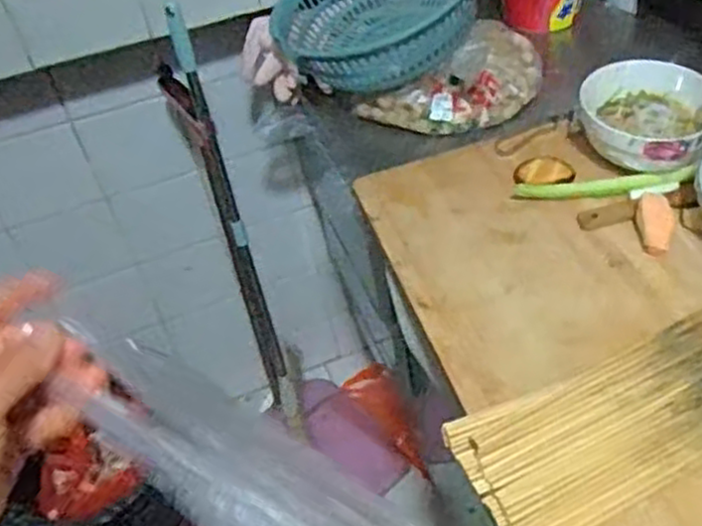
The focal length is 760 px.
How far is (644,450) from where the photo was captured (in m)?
0.578

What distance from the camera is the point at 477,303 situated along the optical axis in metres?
0.720

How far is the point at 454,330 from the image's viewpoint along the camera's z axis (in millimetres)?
703

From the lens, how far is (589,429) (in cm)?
59.3

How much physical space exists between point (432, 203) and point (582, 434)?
315mm

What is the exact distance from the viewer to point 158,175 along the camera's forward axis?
1.332m

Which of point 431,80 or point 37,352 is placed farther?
point 431,80

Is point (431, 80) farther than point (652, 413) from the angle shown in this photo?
Yes

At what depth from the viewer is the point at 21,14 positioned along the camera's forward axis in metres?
0.984

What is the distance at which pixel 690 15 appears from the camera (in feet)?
3.284

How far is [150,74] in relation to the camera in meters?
1.148

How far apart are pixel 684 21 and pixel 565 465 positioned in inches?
28.86

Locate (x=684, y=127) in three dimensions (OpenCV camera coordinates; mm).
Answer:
(375, -151, 808)

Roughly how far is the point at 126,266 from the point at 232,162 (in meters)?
0.265

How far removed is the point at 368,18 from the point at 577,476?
728mm

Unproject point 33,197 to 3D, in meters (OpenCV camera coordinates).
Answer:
(-0.510, -0.113, 1.298)

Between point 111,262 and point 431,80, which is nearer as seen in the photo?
point 431,80

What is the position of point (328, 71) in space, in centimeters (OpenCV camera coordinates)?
(-2.6, -23.8, 93.0)

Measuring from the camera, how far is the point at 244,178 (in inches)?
55.32

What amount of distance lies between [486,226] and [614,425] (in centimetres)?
26.6

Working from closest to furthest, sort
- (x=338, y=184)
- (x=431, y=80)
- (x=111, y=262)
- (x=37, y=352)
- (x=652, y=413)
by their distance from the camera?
1. (x=37, y=352)
2. (x=652, y=413)
3. (x=431, y=80)
4. (x=338, y=184)
5. (x=111, y=262)

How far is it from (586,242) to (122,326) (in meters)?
0.997

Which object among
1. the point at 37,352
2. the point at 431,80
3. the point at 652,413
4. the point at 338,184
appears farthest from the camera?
the point at 338,184
